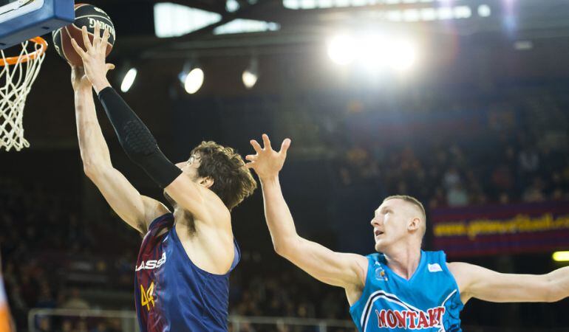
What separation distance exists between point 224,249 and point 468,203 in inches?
461

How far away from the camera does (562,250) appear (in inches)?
566

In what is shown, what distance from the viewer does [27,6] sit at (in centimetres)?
308

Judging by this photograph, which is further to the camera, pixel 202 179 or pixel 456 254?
pixel 456 254

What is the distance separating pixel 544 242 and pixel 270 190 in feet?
38.2

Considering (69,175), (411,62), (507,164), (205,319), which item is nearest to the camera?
(205,319)

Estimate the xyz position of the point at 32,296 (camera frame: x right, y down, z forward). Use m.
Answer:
(-4.41, 2.29, 13.51)

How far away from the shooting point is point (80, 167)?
60.6 feet

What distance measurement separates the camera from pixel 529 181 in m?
15.2

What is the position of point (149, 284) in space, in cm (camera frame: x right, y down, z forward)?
(-60, 53, 344)

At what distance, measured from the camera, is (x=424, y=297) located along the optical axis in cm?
396

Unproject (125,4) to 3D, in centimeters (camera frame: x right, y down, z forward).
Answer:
(-284, -290, 1375)

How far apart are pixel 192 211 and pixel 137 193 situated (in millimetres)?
576

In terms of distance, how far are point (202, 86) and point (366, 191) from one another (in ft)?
16.2

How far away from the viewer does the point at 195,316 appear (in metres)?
3.33

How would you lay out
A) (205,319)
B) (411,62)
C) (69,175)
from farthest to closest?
(69,175) → (411,62) → (205,319)

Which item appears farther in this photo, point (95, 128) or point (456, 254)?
point (456, 254)

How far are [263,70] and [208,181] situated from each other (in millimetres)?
14525

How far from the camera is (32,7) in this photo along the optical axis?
306 centimetres

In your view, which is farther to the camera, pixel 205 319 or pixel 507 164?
pixel 507 164

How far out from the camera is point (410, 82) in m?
17.3

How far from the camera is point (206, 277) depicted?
3.38m

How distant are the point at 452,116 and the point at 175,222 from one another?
45.5 ft
